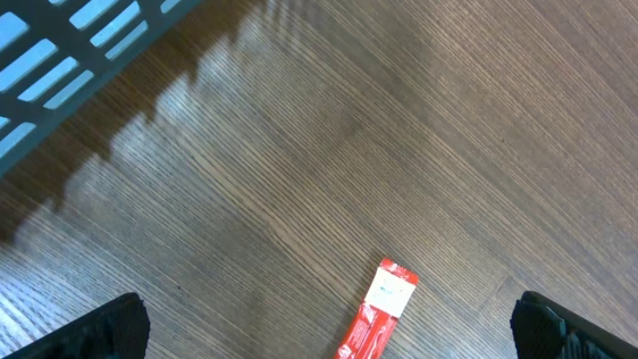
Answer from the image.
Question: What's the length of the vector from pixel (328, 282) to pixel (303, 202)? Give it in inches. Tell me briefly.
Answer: Close to 2.3 inches.

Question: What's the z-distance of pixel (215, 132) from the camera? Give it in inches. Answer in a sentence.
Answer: It's roughly 9.7 inches from the lens.

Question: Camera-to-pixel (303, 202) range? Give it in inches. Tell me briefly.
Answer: 10.0 inches.

